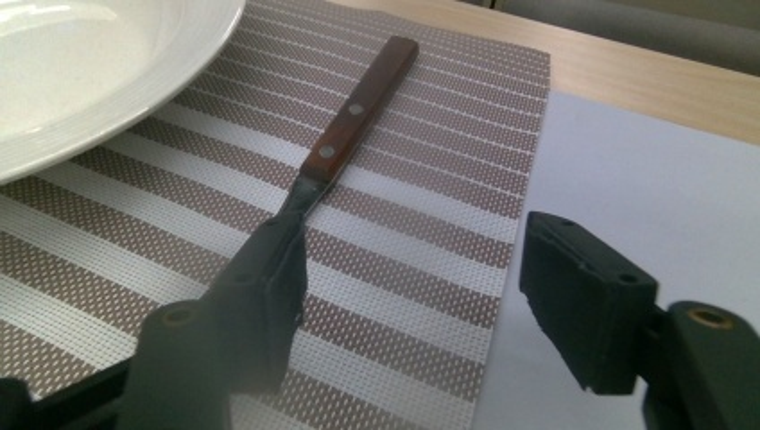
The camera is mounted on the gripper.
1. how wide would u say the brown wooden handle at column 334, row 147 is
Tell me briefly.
Around 0.5 inches, I'd say.
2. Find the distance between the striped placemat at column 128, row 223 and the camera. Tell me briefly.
The striped placemat at column 128, row 223 sits about 5.4 inches away.
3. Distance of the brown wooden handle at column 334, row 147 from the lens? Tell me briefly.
6.0 inches.
